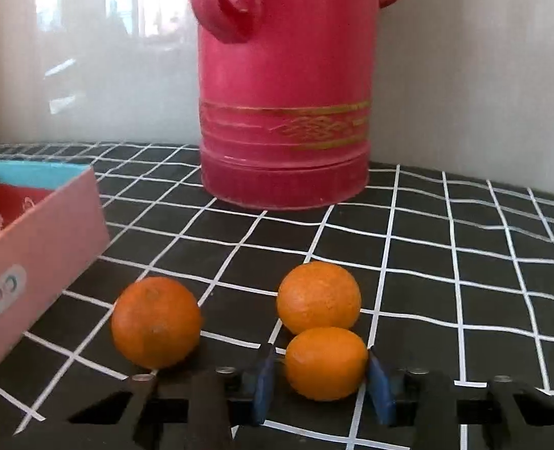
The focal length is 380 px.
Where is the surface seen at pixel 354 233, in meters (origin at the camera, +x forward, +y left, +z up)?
(0.252, -0.051, -0.006)

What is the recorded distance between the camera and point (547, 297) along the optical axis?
18.7 cm

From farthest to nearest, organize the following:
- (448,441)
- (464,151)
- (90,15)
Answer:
(90,15), (464,151), (448,441)

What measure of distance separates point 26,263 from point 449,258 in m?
0.250

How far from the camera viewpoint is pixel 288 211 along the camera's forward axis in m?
0.279

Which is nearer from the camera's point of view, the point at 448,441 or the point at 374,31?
the point at 448,441

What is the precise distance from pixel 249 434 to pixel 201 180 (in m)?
0.241

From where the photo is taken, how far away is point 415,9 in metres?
0.303

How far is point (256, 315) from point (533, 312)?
0.156 meters

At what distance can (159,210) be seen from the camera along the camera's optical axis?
0.941ft

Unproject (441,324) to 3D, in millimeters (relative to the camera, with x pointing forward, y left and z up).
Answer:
(176, -83, -50)

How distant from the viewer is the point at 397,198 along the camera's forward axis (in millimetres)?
295

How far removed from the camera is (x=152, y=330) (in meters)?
0.144

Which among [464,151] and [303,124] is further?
[464,151]

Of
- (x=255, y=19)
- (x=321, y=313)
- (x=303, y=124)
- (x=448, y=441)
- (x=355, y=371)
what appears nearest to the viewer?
(x=448, y=441)

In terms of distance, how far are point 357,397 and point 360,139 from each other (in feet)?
0.658

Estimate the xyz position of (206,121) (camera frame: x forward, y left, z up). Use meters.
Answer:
(0.285, 0.055, 0.080)

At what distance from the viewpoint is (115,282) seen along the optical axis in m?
0.212

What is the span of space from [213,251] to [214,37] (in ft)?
0.476

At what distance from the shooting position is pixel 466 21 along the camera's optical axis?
11.48 inches

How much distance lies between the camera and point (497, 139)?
1.086ft

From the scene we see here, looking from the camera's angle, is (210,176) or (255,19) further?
(210,176)

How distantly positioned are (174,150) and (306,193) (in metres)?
0.197
